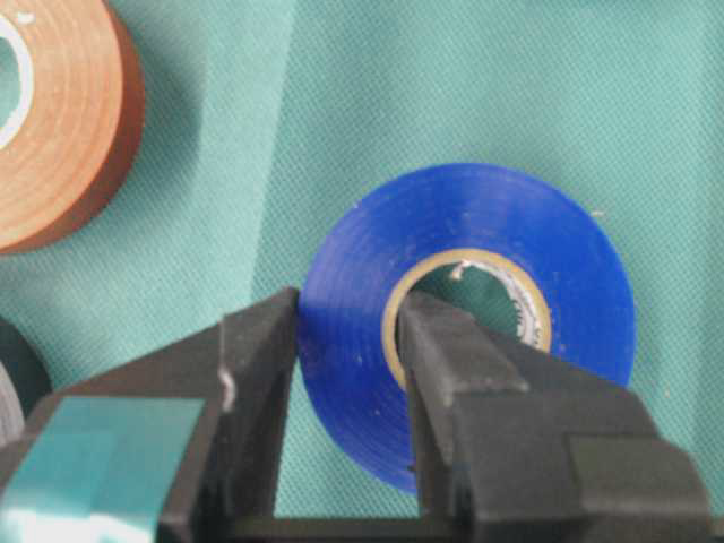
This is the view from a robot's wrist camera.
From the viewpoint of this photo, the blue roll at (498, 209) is 151 millimetres away.
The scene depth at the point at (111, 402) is 84 millimetres.
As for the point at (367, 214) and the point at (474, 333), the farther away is the point at (367, 214).
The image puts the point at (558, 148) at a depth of 178 millimetres.
